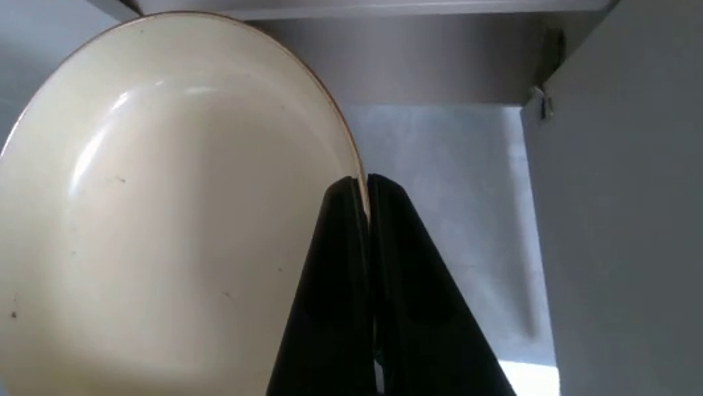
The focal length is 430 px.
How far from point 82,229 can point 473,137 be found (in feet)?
2.23

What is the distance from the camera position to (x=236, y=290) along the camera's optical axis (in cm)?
17.3

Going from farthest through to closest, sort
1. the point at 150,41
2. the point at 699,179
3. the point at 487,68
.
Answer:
1. the point at 487,68
2. the point at 699,179
3. the point at 150,41

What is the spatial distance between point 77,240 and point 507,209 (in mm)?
688

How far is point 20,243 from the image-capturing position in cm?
17.0

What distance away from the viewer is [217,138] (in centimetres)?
17.7

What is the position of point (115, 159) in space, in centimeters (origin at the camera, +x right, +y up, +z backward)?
(-10.3, 1.7, -18.3)

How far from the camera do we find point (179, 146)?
180mm

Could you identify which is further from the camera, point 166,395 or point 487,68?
point 487,68

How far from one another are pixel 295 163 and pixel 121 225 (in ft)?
0.28

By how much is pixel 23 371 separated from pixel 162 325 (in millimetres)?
52

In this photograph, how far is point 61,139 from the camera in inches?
6.86

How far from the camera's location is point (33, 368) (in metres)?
0.16

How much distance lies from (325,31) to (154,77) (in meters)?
0.56

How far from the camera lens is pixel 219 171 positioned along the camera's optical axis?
0.18 m

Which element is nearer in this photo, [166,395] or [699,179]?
[166,395]

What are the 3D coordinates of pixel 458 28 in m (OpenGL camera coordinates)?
(0.161, 0.256, -0.660)

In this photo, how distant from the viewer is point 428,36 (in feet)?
2.19

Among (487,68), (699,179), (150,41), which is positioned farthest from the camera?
(487,68)

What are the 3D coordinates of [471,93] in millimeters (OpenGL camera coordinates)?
(179, 156, -655)

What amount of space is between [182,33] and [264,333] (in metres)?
0.12

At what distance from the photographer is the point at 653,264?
272 millimetres

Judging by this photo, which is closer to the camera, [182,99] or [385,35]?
[182,99]
